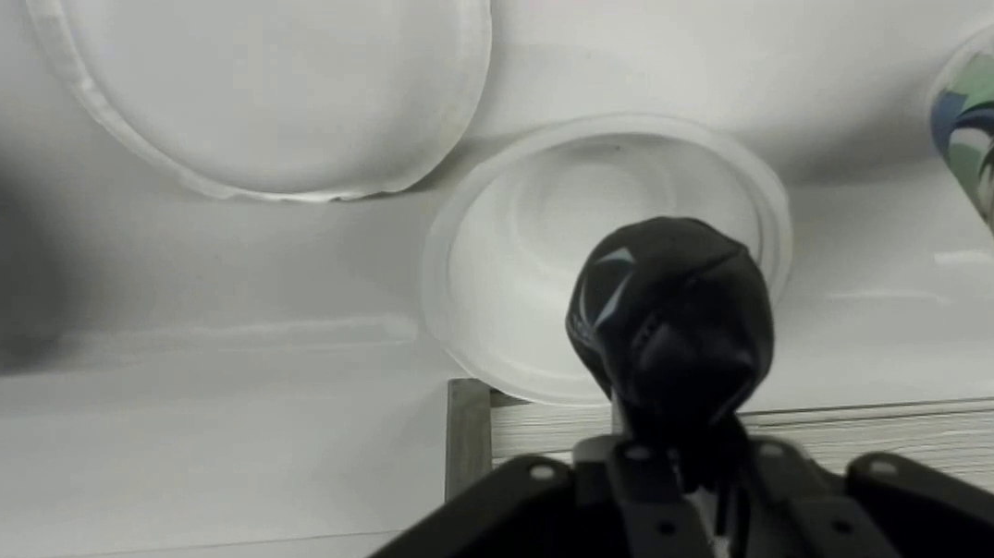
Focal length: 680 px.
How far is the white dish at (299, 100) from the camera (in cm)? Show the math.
Real span ~ 13.9 cm
Edge pixels: (79, 100), (477, 100)
Span in the image = 477 - 79 = 398 px
Depth = focal length * real span / span in the image = 680 * 13.9 / 398 = 23.7 cm
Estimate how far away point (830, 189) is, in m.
0.314
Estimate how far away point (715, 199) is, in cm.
28.6
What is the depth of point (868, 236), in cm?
33.6
